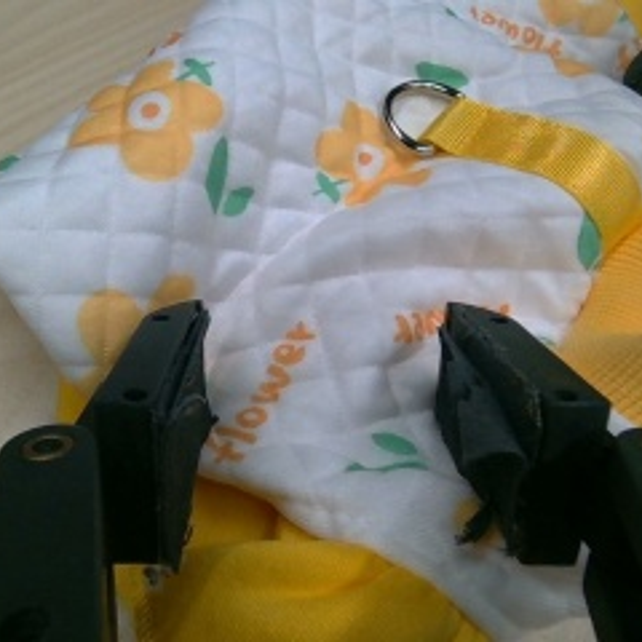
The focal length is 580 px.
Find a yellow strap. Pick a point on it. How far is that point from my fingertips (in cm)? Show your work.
Where the fingertips would meet: at (325, 359), depth: about 11.4 cm
Yellow strap: at (533, 143), depth: about 11.5 cm
Ahead = object depth - fingertip depth = 11.5 - 11.4 = 0.1 cm
Right of the fingertips: about 4.2 cm
Down from the fingertips: about -4.3 cm
Straight-line distance = sqrt(ahead^2 + right^2 + down^2) = sqrt(0.1^2 + 4.2^2 + (-4.3)^2) = 6.0 cm
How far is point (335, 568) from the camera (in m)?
0.077
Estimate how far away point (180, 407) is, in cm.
7.7
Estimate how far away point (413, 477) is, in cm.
8.5
